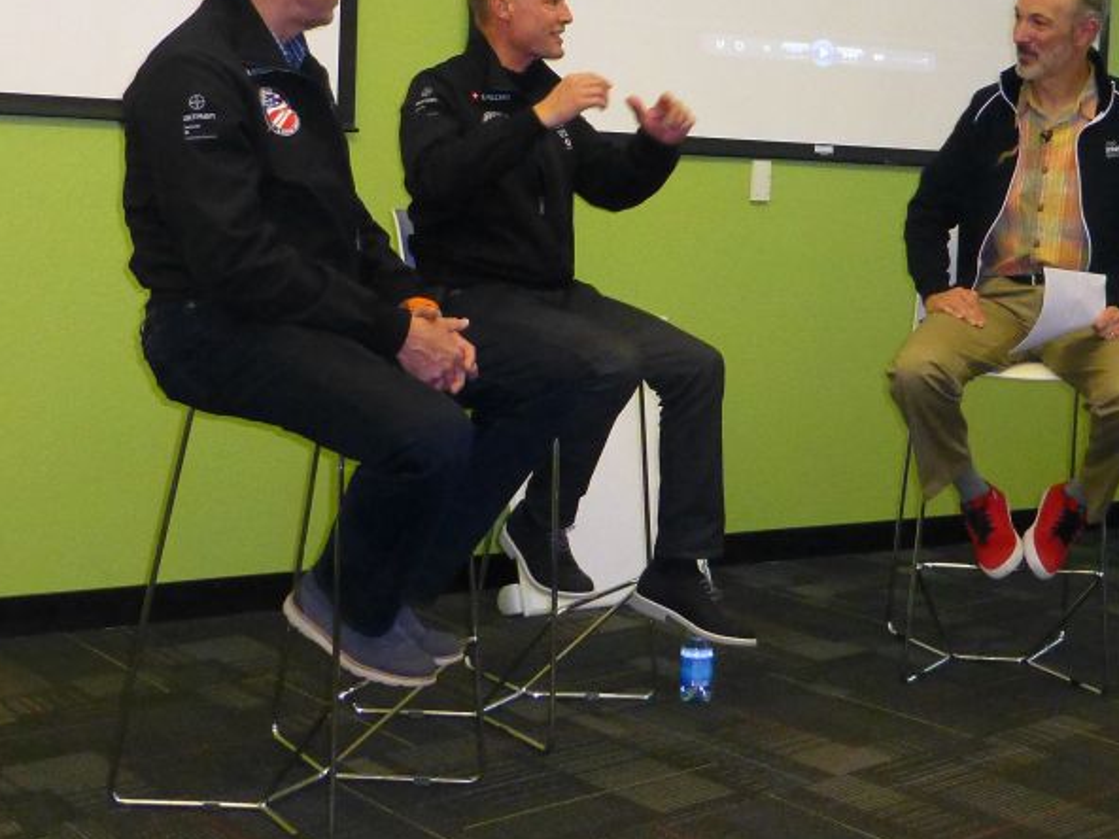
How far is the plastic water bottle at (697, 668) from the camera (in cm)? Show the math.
Edge pixels: (698, 641), (695, 703)
True size ≈ 11.0 cm
Size in pixels = √((698 - 695)² + (703 - 641)²) = 62 px
Focal length ≈ 1650 px
Distance = focal length × true size / size in pixels = 1650 × 11.0 / 62 = 292.7 cm
